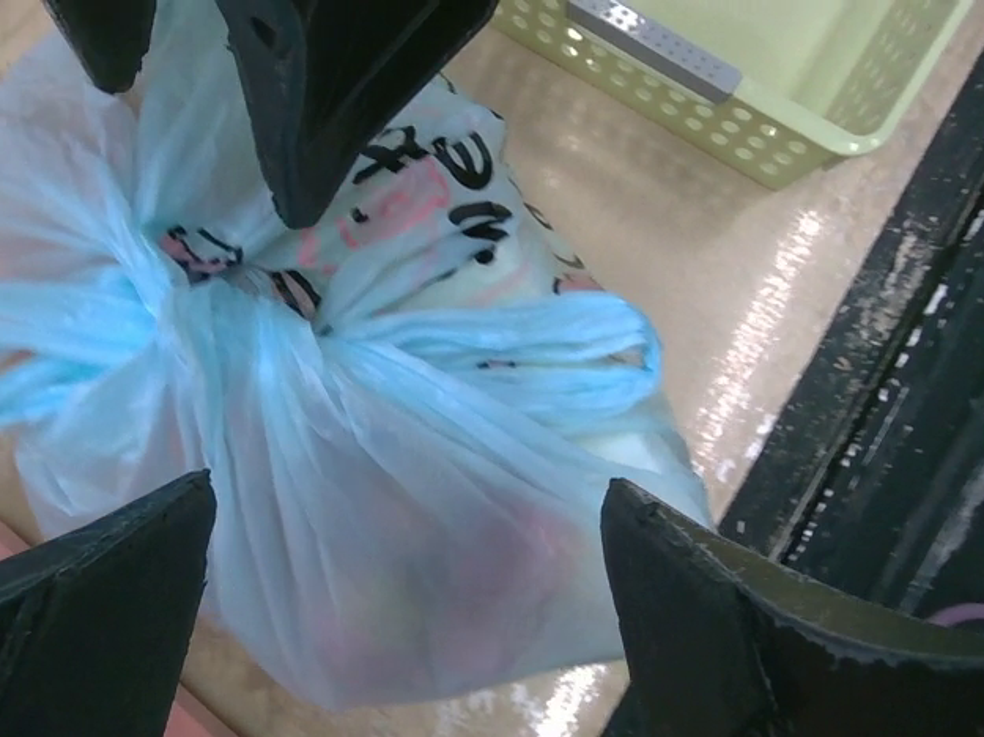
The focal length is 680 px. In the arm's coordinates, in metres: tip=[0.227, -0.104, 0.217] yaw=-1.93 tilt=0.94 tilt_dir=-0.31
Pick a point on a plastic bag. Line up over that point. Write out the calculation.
Plastic bag: pixel (408, 589)
Going straight down, the gripper lands at: (423, 485)
Error right in the image ≈ -0.005 m
Error up in the image ≈ -0.030 m
Image right, in the arm's axes = (cos(yaw), sin(yaw)) = (cos(-1.93), sin(-1.93)) = (-0.352, -0.936)
Image up, in the arm's axes = (-sin(yaw), cos(yaw)) = (0.936, -0.352)
Move = error right * image right + error up * image up = -0.005 * (-0.352, -0.936) + (-0.030) * (0.936, -0.352) = (-0.026, 0.015) m
New position = tip + move = (0.227, -0.104) + (-0.026, 0.015) = (0.201, -0.089) m
Length of the move = sqrt((-0.026)^2 + 0.015^2) = 0.030 m
Already lined up (within 0.02 m)? 0.030 >= 0.02, so no
